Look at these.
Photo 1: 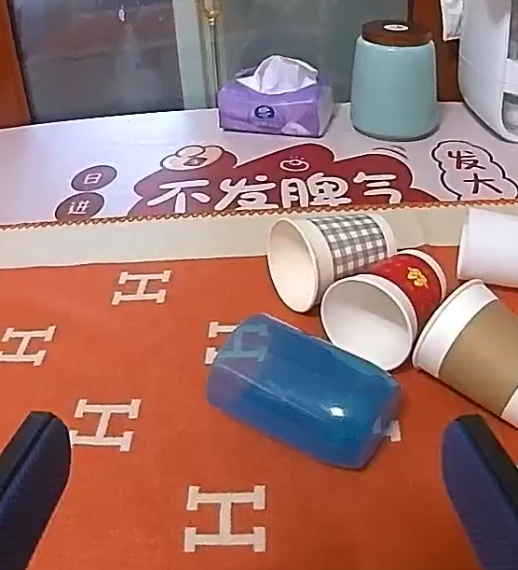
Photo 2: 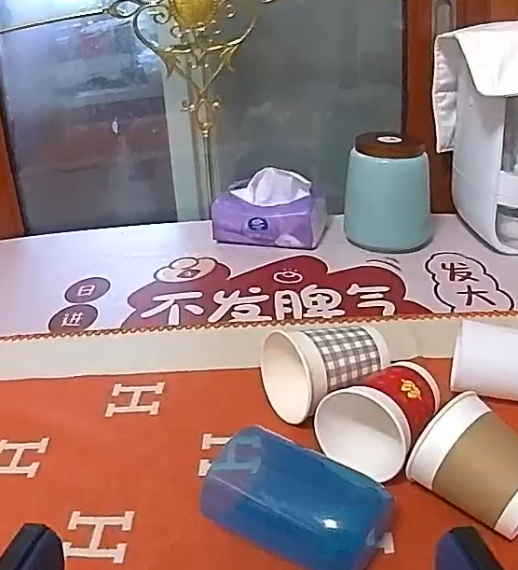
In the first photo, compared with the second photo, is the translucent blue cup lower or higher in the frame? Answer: Higher.
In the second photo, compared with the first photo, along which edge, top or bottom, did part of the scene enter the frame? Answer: Top.
